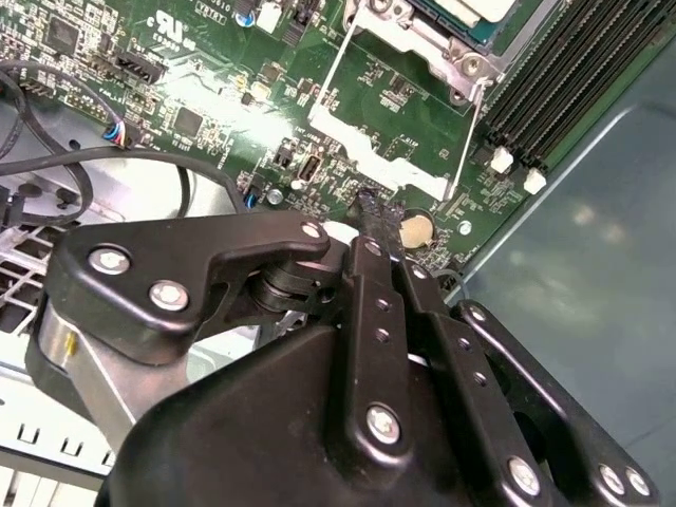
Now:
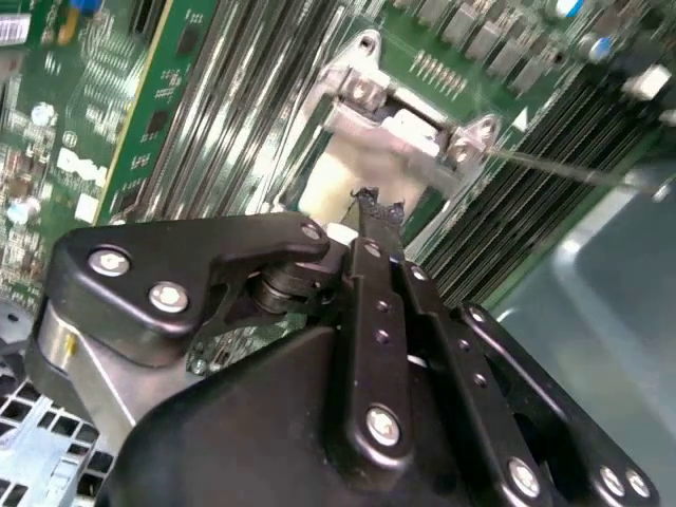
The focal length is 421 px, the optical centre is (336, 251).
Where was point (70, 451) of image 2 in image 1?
hidden
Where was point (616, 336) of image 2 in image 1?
out of view
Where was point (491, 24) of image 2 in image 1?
out of view
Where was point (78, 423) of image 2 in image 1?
hidden
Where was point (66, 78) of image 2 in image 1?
out of view
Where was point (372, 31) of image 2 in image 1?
out of view
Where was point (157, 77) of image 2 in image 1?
out of view
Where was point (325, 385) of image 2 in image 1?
on the gripper
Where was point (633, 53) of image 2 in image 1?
out of view
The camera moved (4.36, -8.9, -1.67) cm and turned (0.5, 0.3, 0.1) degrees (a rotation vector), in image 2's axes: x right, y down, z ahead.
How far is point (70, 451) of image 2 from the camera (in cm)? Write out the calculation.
Match in image 1: hidden, so can't triangulate
Estimated depth ≈ 22.9 cm
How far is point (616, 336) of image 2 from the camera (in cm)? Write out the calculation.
Match in image 1: out of view, so can't triangulate
Estimated depth ≈ 14.9 cm
